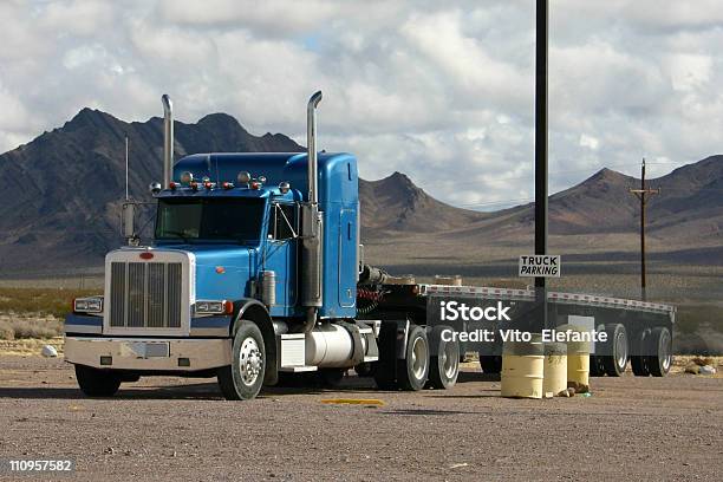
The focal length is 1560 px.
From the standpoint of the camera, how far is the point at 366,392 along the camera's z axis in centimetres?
2580

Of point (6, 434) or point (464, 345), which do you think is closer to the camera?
point (6, 434)

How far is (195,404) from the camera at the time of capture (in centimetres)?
2083

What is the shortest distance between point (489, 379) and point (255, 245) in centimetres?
1023

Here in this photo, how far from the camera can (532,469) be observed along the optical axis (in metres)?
13.6

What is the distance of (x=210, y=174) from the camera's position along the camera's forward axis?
24.3 metres

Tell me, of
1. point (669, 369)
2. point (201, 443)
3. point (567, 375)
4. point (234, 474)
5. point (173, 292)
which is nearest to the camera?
point (234, 474)

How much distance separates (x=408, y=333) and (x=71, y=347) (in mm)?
6388

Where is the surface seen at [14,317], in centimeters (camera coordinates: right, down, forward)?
(-1592, 350, 7188)

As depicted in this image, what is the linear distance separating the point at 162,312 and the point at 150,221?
6.59 ft

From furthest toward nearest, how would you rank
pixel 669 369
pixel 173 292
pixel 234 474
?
pixel 669 369, pixel 173 292, pixel 234 474

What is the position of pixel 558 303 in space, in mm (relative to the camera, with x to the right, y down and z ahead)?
(3849, 1214, 30625)

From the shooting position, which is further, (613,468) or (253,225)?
(253,225)

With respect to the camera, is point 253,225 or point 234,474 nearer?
point 234,474

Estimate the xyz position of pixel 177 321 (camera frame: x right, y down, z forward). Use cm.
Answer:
(-252, 111, 2147)

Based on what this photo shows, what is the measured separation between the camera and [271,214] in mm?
22891

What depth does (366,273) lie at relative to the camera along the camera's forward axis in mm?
26469

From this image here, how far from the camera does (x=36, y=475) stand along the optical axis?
12641 mm

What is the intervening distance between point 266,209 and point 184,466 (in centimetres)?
957

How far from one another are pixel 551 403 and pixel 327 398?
3.45m

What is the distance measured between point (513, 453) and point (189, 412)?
216 inches

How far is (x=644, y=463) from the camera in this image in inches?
560

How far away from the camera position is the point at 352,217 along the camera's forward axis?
24812mm
